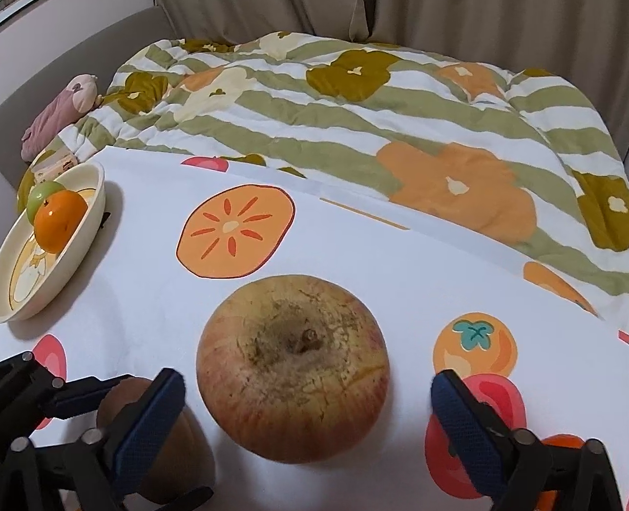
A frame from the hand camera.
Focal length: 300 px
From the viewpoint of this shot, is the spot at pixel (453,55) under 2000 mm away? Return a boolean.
true
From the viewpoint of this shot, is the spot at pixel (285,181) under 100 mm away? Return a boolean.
false
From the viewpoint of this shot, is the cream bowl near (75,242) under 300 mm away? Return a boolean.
true
